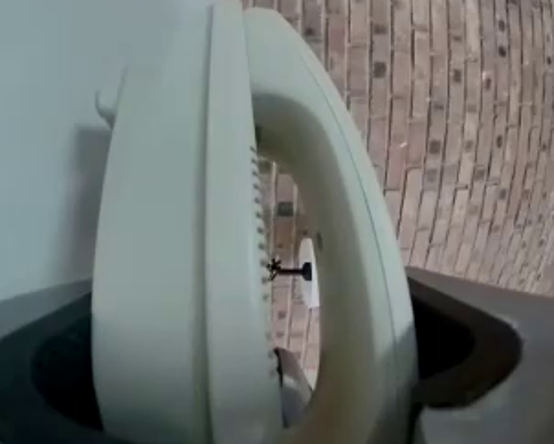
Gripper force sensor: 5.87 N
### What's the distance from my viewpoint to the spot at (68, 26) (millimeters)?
85

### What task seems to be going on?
The gripper seems to be grasping or moving a telephone.

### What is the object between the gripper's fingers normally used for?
It is normally used for talking to people who are far away.

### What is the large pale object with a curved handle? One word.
Telephone

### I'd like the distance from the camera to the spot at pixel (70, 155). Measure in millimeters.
111

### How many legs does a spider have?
A spider has eight legs.

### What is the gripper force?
5.87 N

